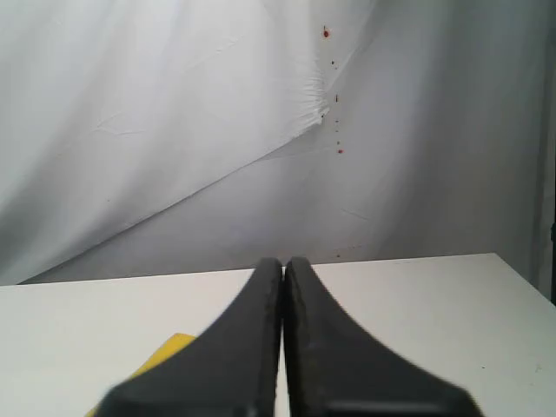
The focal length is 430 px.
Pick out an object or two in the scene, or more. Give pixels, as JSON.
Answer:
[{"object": "sponge", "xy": [158, 356]}]

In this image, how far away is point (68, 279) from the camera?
91.9 centimetres

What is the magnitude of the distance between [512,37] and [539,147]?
0.209m

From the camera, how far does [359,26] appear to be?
75.6 centimetres

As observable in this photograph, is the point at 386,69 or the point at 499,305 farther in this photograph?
the point at 386,69

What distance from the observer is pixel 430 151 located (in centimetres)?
81.3

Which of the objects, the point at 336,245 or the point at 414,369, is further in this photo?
the point at 336,245

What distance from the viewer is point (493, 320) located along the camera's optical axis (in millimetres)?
510

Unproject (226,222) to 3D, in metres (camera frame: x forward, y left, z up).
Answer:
(0.861, 0.102, -0.065)

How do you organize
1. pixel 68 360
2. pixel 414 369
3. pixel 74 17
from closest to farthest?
1. pixel 414 369
2. pixel 68 360
3. pixel 74 17

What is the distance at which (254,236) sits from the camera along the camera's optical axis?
0.869 metres

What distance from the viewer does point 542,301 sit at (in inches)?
21.25

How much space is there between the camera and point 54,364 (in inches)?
19.80

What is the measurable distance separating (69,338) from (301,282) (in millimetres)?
552

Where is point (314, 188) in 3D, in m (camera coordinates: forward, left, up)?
(0.837, -0.073, 0.003)

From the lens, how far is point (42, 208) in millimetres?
831

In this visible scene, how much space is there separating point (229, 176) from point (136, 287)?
0.898 ft
